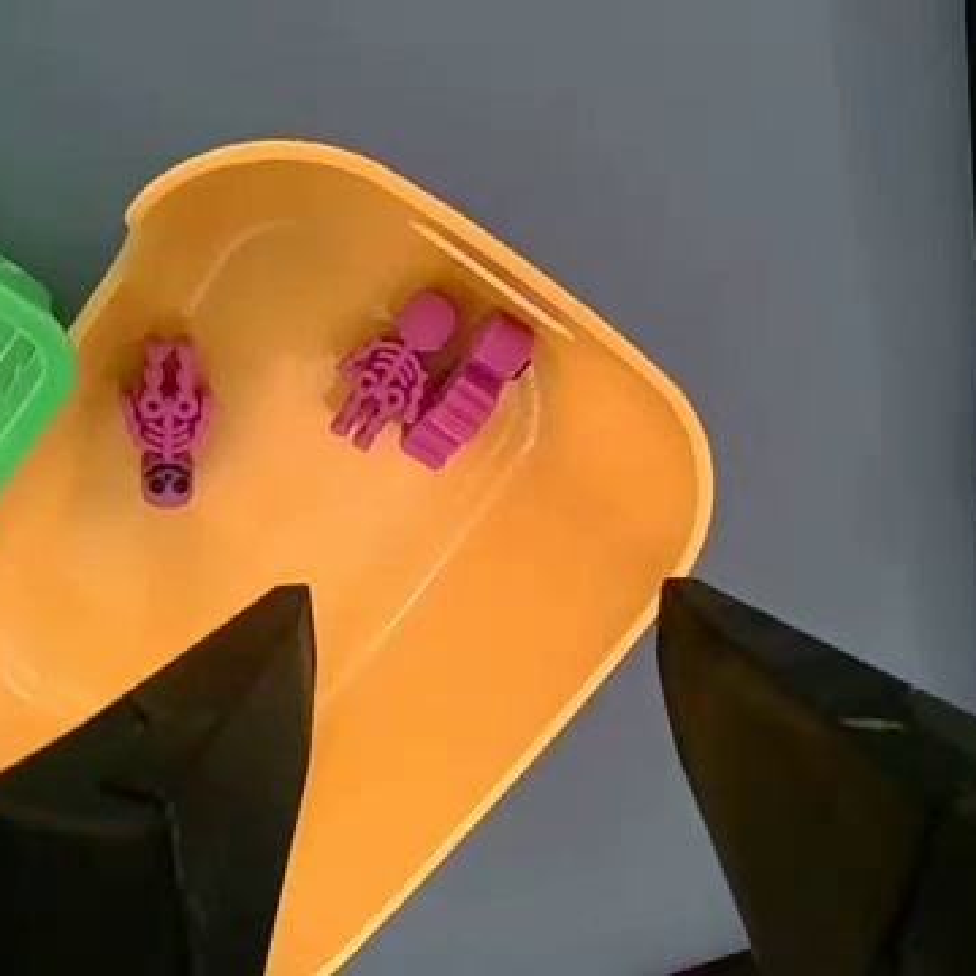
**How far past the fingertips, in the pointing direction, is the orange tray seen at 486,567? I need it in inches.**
Looks like 3.1 in.

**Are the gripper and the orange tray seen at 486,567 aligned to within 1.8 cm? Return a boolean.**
false

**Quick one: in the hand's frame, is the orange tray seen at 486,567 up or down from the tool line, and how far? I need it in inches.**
Move the gripper 1.1 in down.

